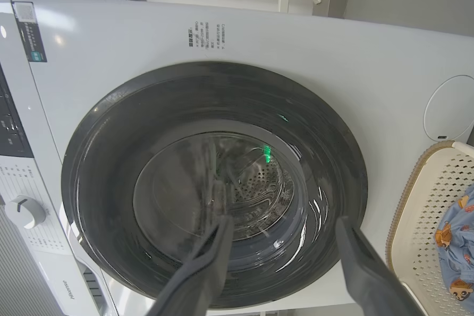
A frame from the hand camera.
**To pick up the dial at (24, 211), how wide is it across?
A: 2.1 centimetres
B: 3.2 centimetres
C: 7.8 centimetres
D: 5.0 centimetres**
D: 5.0 centimetres

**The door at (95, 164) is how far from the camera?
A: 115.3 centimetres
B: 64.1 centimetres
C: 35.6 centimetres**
C: 35.6 centimetres

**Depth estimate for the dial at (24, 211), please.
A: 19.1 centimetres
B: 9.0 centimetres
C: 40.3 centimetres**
C: 40.3 centimetres

